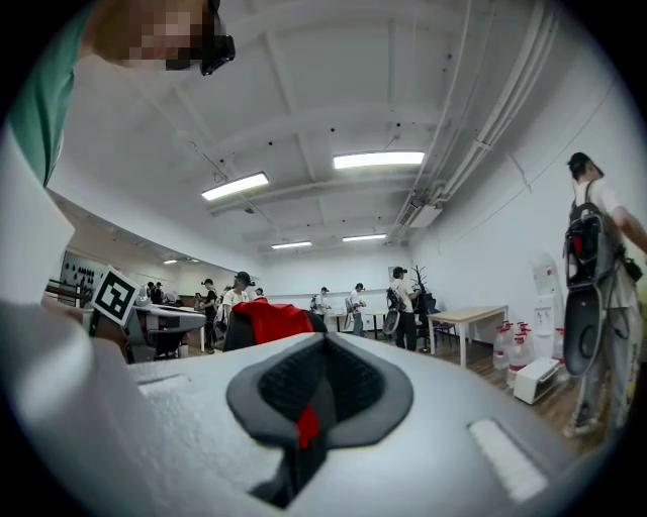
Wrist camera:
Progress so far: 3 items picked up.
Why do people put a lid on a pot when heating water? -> A lid keeps the heat in, so the water boils sooner.
Which one is farther, camera-wise: the spot at <230, 215> or the spot at <285, 146>? -> The spot at <230, 215>
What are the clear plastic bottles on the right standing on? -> The bottles are standing on the floor.
What's the depth to the spot at <306, 215>? I need it in m. -> 4.36 m
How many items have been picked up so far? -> 3 items
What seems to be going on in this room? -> Several people wearing backpack-like gear seem to be working with hand-held grippers at tables.
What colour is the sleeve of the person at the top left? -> Green
How far into the scene is the clothing at <270, 317>, counting from the camera? I need it in m. -> 0.41 m
